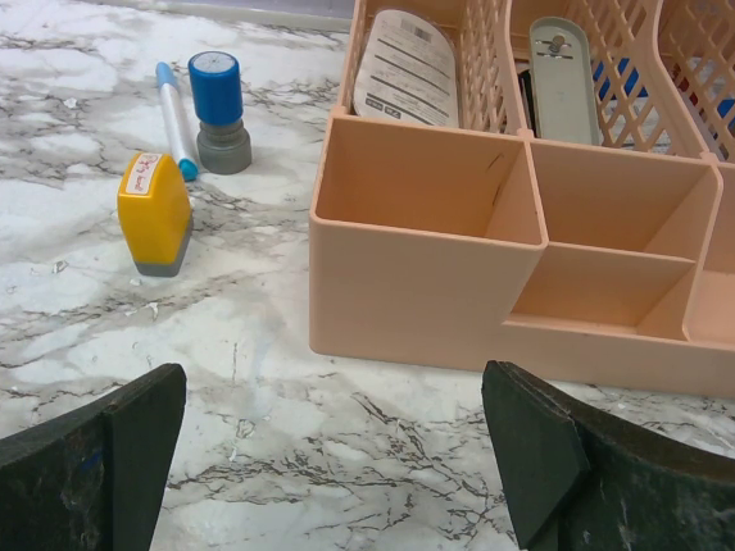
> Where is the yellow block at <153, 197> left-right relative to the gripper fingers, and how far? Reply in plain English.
8.4 centimeters to the left to line up with the yellow block at <153, 197>.
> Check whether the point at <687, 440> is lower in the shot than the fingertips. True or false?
True.
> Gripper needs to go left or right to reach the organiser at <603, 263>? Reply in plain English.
It's right for the organiser at <603, 263>.
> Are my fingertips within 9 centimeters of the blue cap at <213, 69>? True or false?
false
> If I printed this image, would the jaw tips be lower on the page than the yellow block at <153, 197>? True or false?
True.
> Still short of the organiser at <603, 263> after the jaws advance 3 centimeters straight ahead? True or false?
true
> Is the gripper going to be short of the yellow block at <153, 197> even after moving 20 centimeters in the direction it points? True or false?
false
